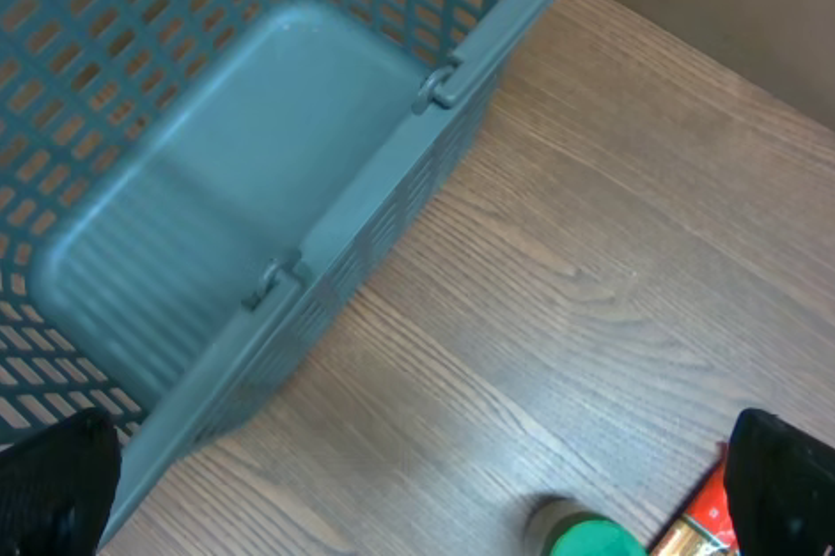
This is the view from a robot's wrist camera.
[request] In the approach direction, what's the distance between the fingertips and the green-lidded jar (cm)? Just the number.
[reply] 16.9
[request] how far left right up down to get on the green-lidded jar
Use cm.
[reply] 9.8 right, 24.6 down
